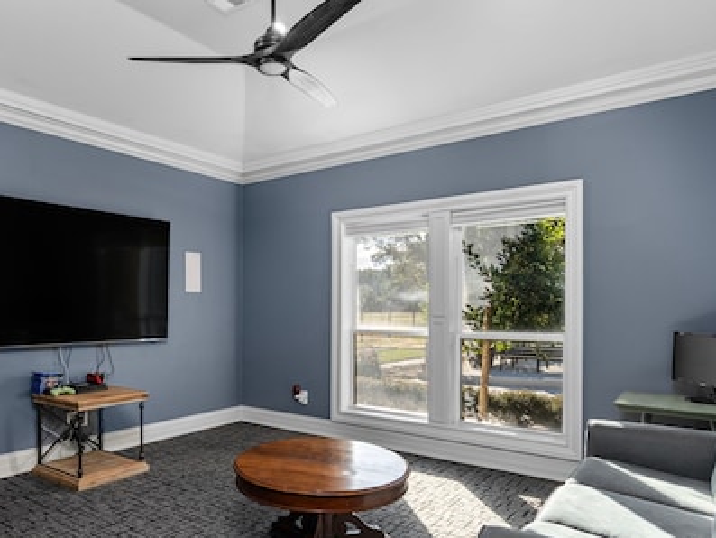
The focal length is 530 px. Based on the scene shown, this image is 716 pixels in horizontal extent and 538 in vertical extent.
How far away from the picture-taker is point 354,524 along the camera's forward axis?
2809mm

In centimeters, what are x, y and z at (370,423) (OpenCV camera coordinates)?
(10, 141, 479)

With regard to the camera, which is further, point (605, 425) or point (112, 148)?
point (112, 148)

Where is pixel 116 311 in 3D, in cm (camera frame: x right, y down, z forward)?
(-204, 36, 425)

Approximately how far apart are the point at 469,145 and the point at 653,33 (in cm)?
134

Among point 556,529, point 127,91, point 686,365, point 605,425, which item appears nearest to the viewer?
point 556,529

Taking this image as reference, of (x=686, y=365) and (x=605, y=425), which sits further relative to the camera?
(x=686, y=365)

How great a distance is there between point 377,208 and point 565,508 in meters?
3.22

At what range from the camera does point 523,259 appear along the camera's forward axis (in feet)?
14.3

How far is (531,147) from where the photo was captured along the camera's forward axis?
14.0 feet

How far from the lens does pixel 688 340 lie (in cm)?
348

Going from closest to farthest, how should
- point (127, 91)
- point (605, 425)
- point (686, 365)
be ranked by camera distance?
point (605, 425) → point (686, 365) → point (127, 91)

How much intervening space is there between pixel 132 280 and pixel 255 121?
1871mm

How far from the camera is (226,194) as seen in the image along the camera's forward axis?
5.62 meters

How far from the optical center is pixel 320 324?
5127 mm

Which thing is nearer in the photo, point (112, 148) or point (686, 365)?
point (686, 365)

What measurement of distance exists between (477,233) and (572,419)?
5.19 feet

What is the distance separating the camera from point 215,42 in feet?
12.8

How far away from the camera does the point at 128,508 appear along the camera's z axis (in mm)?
3033

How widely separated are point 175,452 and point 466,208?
3127mm

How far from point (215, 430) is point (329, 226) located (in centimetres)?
229

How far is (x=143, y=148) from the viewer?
15.5 ft

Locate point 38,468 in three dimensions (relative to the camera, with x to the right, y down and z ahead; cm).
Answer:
(-235, 146, 355)
